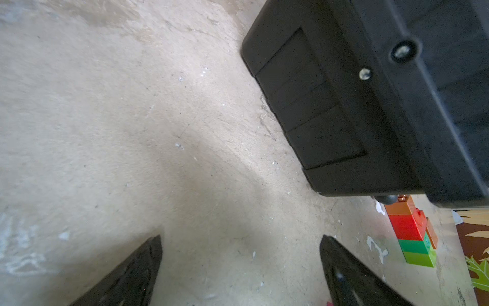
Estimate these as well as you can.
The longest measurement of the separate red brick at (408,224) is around 55 mm.
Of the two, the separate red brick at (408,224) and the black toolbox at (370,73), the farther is the separate red brick.
